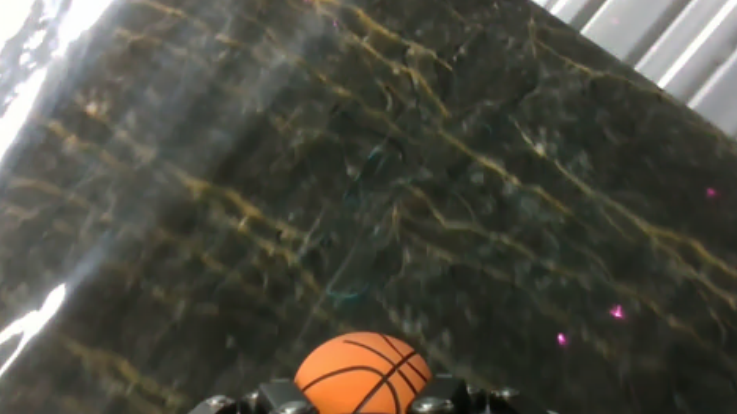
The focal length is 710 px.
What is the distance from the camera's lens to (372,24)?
1.580 ft

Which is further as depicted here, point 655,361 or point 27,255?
point 27,255

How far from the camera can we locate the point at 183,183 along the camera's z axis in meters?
0.533

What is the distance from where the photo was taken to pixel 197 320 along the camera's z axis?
56.3 cm

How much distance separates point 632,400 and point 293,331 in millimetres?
258

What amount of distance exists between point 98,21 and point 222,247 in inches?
7.33

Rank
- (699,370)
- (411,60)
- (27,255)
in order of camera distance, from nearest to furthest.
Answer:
(411,60)
(699,370)
(27,255)

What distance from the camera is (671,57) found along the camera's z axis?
1.512 ft

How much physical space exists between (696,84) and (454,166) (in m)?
0.166

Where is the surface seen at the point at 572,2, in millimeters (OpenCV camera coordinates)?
(133, -133, 460)

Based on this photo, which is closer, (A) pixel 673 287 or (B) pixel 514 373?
(A) pixel 673 287

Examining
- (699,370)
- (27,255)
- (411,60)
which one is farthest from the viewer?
(27,255)

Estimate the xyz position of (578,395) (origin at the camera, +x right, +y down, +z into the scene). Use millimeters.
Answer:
(157, 141, 534)

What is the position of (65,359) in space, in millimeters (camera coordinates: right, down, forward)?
(-248, 125, 591)

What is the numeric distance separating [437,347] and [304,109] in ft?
0.668

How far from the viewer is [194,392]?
580mm

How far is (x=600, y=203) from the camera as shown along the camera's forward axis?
0.492 m

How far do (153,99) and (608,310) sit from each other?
363 mm

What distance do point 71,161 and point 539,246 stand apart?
0.353 m

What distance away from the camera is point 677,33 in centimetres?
45.7

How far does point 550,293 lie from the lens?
516mm

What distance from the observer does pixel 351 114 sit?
1.642 feet

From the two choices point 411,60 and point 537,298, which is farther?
point 537,298
